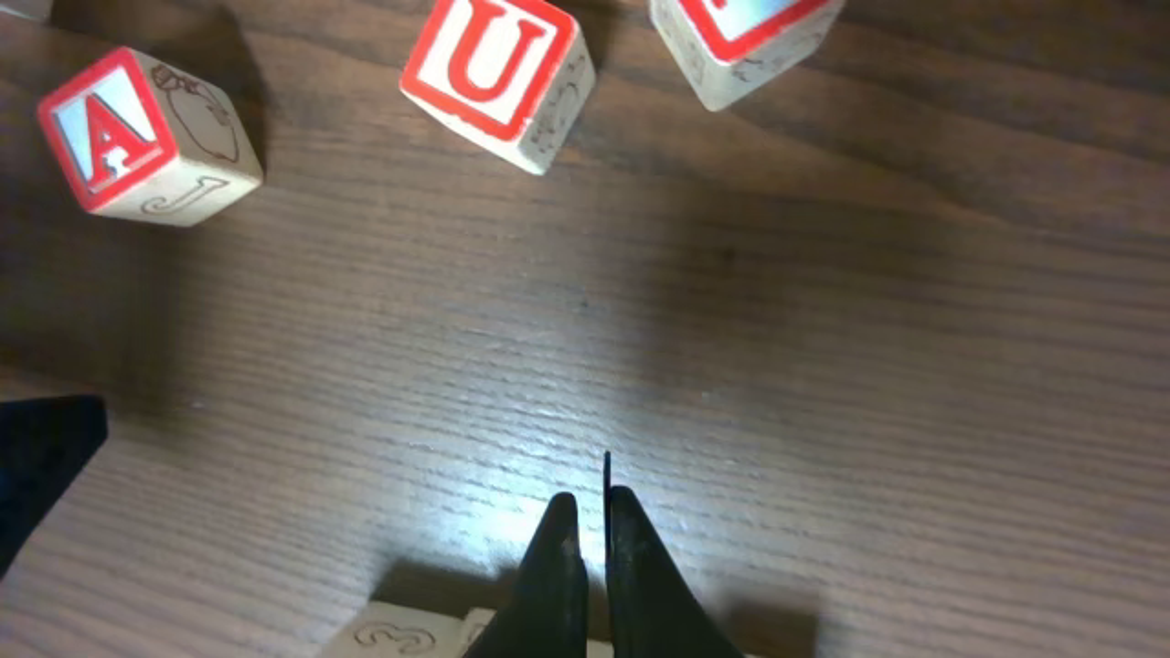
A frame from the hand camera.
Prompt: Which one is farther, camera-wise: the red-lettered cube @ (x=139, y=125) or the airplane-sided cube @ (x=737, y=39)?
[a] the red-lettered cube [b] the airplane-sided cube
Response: [a] the red-lettered cube

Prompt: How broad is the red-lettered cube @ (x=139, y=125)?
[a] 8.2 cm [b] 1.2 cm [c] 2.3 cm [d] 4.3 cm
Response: [d] 4.3 cm

